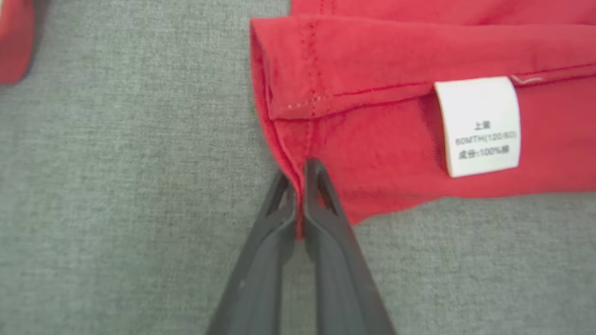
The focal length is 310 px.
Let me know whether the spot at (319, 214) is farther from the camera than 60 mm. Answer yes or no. yes
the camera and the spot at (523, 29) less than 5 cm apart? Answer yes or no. no
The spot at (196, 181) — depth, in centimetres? around 9.5 cm
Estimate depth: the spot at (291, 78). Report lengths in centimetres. around 9.1 cm
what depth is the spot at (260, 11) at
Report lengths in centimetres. around 10.9 cm
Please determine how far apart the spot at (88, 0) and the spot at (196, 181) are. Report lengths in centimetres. around 8.0 cm
